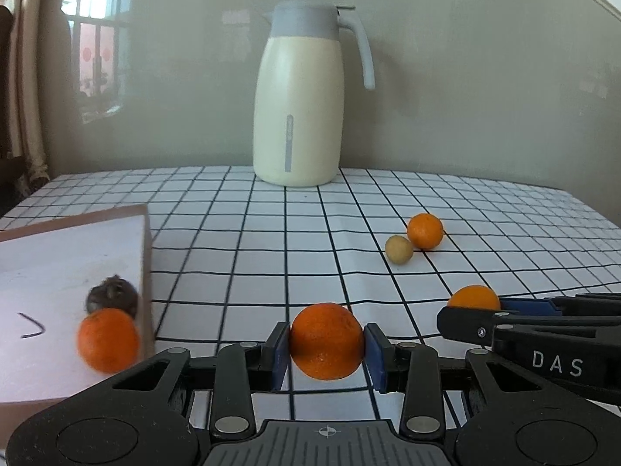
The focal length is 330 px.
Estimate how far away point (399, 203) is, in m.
0.444
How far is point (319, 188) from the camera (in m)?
0.469
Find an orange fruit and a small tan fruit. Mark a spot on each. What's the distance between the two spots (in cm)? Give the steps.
Orange fruit: at (326, 337), depth ≈ 13.3 cm
Small tan fruit: at (399, 248), depth ≈ 29.8 cm
Difference in the image plane ≈ 7.7 cm
Depth difference = 29.8 − 13.3 = 16.5 cm
Straight-line distance = √(difference in the image plane² + depth difference²) = √(7.7² + 16.5²) = 18.2 cm
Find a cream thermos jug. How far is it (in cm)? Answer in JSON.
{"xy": [300, 91], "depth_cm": 39.5}
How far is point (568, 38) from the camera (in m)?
0.476
